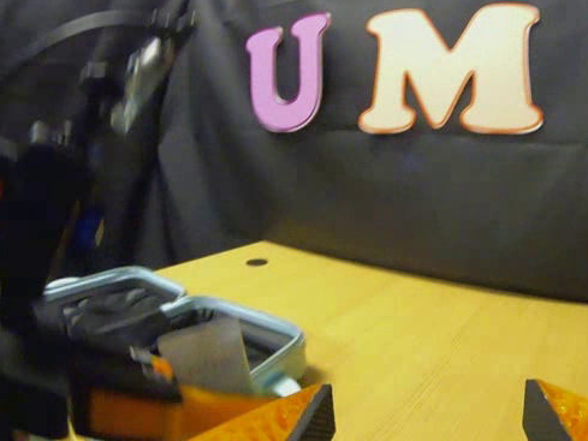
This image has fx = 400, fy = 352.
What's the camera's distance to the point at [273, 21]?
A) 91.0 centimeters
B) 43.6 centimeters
A)
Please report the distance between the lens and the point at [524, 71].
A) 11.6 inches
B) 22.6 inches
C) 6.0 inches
B)
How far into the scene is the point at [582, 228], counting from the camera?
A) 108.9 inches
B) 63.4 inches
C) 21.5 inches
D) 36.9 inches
C)
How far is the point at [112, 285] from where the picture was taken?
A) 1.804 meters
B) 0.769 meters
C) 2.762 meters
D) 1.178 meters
B)
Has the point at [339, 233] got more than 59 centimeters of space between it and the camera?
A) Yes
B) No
A)
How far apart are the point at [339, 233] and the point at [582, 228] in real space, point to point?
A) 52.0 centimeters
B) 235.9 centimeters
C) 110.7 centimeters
A)
